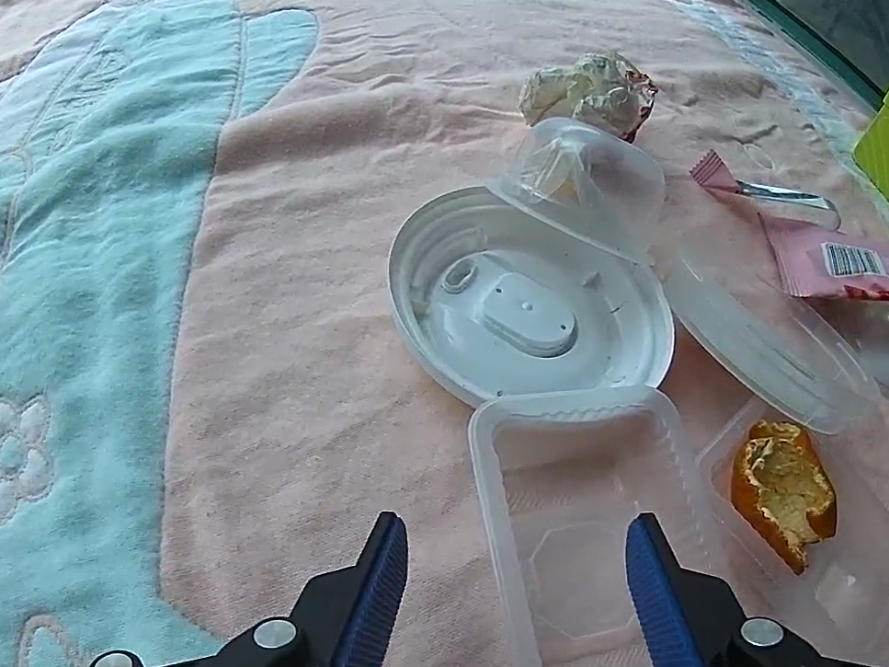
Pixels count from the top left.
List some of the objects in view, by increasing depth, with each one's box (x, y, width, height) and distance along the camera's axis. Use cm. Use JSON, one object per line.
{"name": "clear round plastic lid", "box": [487, 118, 178, 147], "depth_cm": 17.5}
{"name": "white round plastic lid", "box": [388, 187, 286, 219], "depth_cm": 18.5}
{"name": "white round plastic lid", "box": [664, 234, 216, 200], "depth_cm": 23.4}

